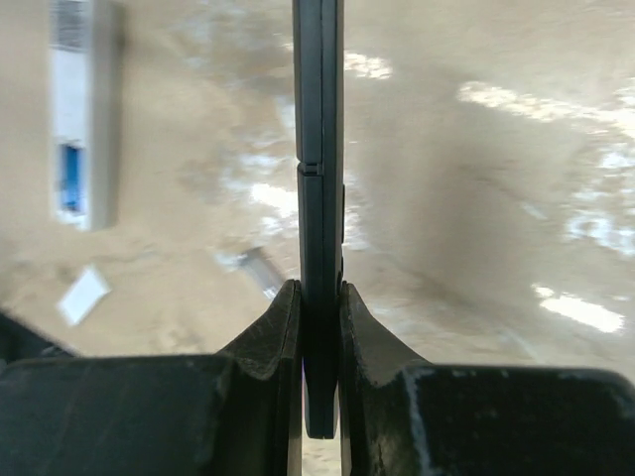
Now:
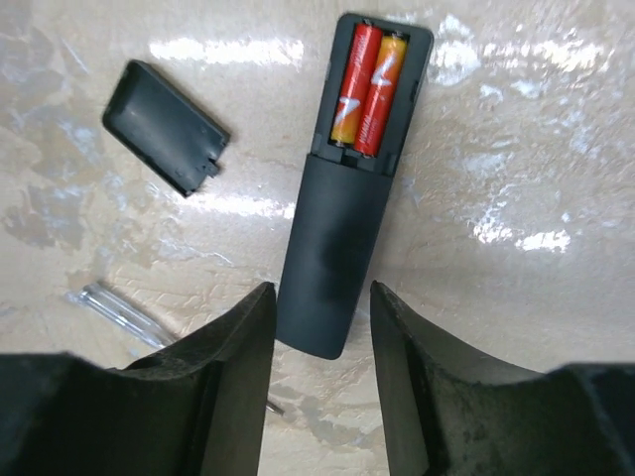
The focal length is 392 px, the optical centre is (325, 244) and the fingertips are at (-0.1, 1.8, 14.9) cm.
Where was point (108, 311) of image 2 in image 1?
[259, 281]
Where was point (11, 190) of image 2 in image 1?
[198, 146]
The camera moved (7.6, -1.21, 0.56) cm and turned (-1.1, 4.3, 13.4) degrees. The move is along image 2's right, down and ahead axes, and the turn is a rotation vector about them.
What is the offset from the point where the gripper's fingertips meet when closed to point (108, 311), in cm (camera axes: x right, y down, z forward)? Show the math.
Match in image 1: (259, 281)
Lens distortion: small
Without the rotation = (259, 281) rotated by (1.1, -4.3, -13.4) degrees = (238, 292)
Disparity in x = 238 - 108 = 130 px
Pixels from centre = 238 - 325 = -87 px
Depth = (focal length × move right - pixels from centre × move ahead) / disparity = (392 × 7.6 - (-87) × 0.56) / 130 = (2979.2 - (-48.72)) / 130 = 3027.92 / 130 = 23.3 cm
Right of the camera ≈ -13.0 cm
Down from the camera ≈ 4.1 cm
From the fingertips = (right, down, depth) - fingertips = (-13.0, 4.1, 23.3) - (-0.1, 1.8, 14.9) = (-12.9, 2.3, 8.4) cm
Would closing now pinch that exact spot? no
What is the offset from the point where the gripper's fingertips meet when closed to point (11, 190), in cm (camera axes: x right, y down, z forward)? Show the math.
Match in image 1: (198, 146)
Lens distortion: small
Without the rotation = (198, 146) rotated by (1.1, -4.3, -13.4) degrees = (143, 172)
Disparity in x = 143 - 11 = 132 px
Pixels from centre = 143 - 325 = -182 px
Depth = (focal length × move right - pixels from centre × move ahead) / disparity = (392 × 7.6 - (-182) × 0.56) / 132 = (2979.2 - (-101.92)) / 132 = 3081.12 / 132 = 23.3 cm
Right of the camera ≈ -19.0 cm
Down from the camera ≈ -3.2 cm
From the fingertips = (right, down, depth) - fingertips = (-19.0, -3.2, 23.3) - (-0.1, 1.8, 14.9) = (-18.9, -5.0, 8.4) cm
Would closing now pinch that exact spot? no
